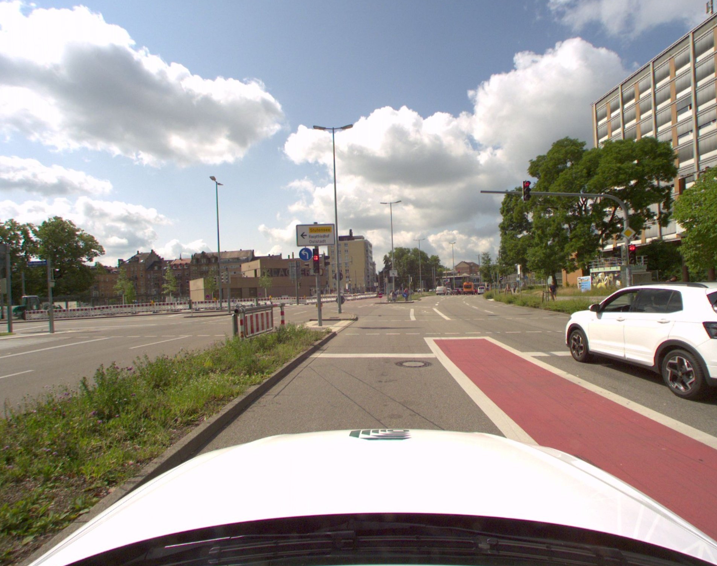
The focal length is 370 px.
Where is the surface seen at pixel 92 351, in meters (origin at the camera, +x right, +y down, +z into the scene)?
(-7.35, 1.89, 10.44)

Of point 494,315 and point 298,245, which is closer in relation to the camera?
point 298,245

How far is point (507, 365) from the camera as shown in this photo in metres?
6.98

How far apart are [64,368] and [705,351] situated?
36.8ft

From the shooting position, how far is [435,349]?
9250mm

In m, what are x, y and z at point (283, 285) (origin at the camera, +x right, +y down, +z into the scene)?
(-13.15, 0.43, 64.97)

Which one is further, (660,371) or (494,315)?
(494,315)

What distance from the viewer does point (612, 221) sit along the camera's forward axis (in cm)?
4538

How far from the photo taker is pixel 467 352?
8676 mm

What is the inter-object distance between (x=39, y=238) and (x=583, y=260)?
329 ft

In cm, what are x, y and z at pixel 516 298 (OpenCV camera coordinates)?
(1433, 143, 3264)

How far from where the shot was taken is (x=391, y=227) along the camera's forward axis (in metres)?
44.8

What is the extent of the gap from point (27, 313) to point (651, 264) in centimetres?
6798

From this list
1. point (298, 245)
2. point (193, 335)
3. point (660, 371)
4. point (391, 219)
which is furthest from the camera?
point (391, 219)

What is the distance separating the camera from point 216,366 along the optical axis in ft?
22.5

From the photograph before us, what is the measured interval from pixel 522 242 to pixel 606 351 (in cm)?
4581

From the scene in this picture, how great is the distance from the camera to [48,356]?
391 inches

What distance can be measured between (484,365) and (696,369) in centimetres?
327

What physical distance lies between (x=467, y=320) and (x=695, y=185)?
39.6 feet

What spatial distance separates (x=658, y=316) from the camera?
5.19 m

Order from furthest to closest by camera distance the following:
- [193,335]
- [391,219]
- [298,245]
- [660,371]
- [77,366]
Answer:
[391,219], [298,245], [193,335], [77,366], [660,371]

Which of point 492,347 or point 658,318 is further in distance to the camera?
point 492,347

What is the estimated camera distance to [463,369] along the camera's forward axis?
671 centimetres
